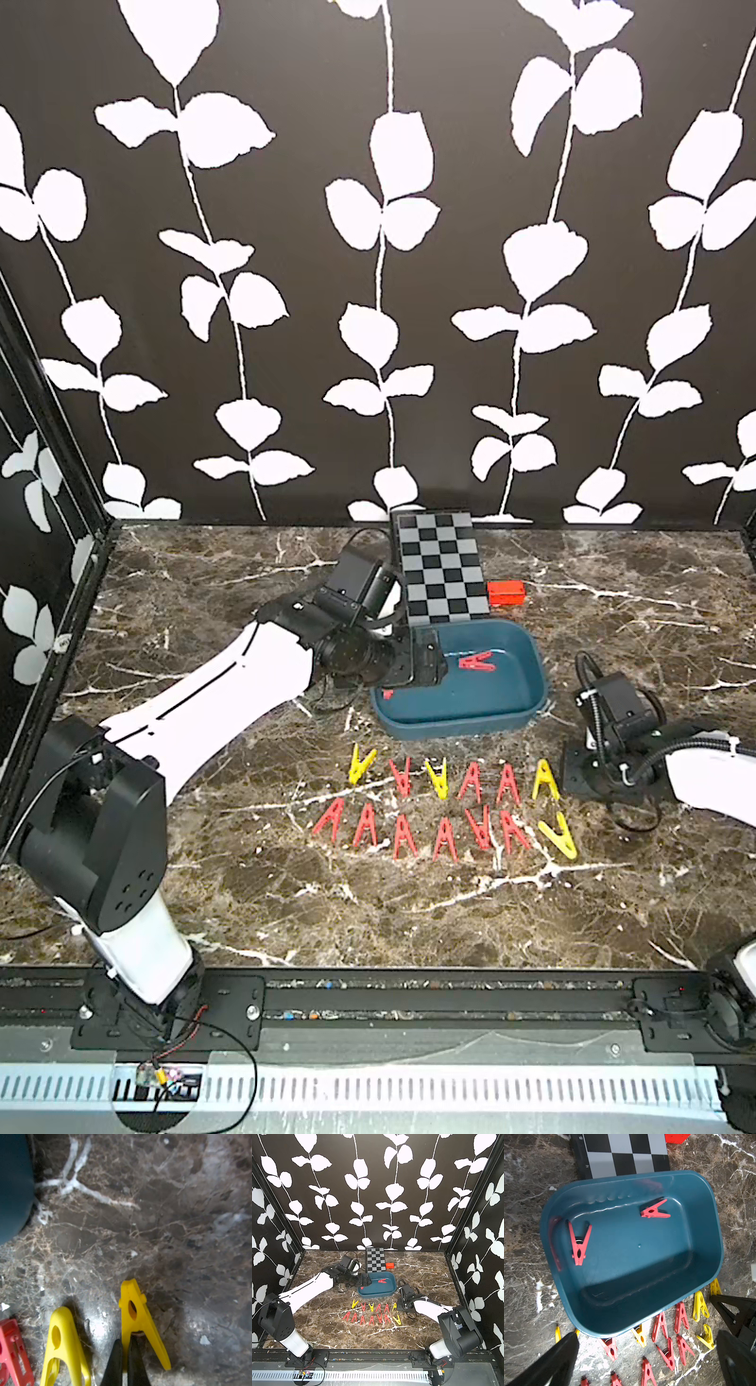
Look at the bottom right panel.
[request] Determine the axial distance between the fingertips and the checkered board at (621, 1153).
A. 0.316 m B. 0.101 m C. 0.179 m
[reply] C.
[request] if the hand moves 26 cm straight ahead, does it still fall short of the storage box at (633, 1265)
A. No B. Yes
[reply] A.
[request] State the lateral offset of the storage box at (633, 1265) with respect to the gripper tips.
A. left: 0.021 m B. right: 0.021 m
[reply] A.
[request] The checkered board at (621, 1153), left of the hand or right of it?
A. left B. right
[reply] A.
